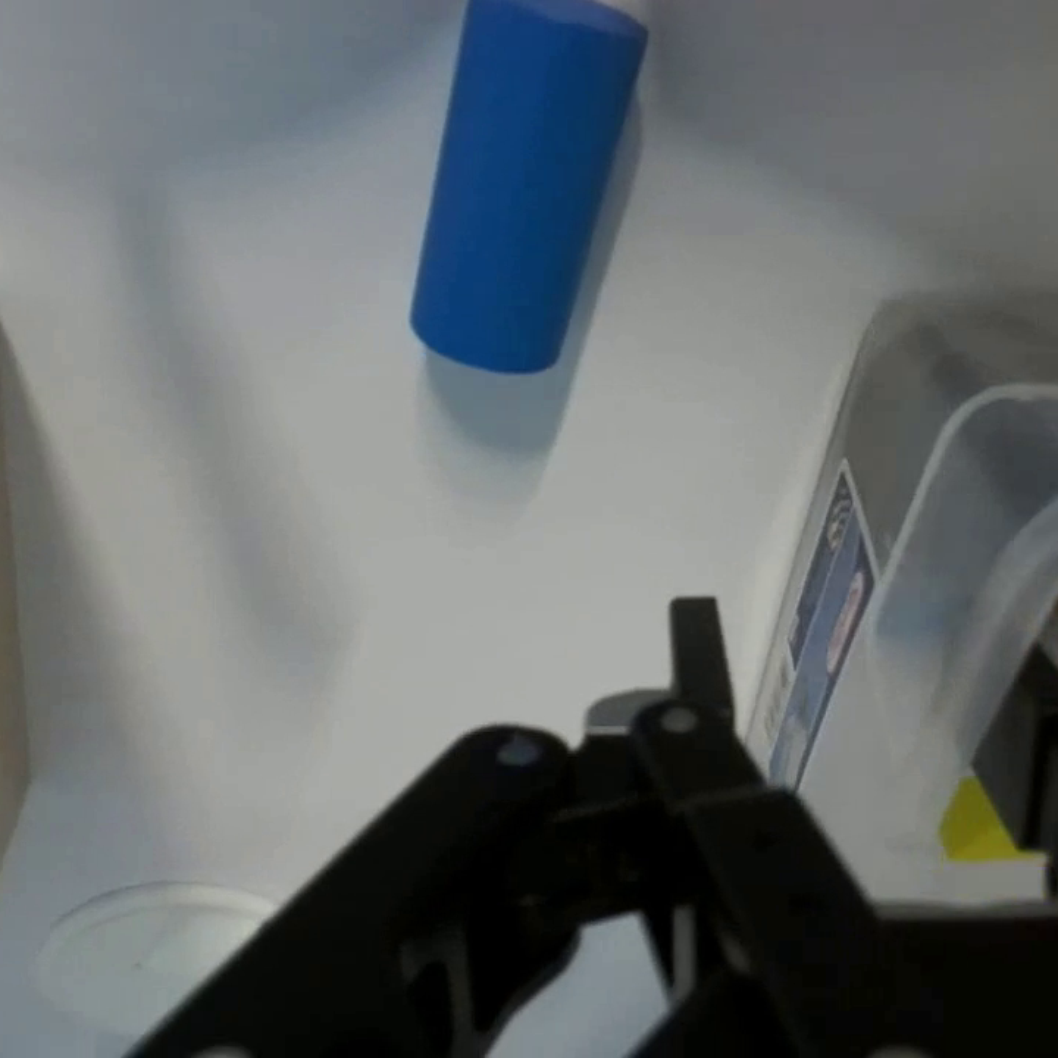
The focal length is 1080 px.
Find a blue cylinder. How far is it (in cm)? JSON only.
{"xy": [550, 60], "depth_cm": 17.4}
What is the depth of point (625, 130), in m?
0.208
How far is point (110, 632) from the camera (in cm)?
26.3
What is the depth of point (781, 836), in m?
0.097
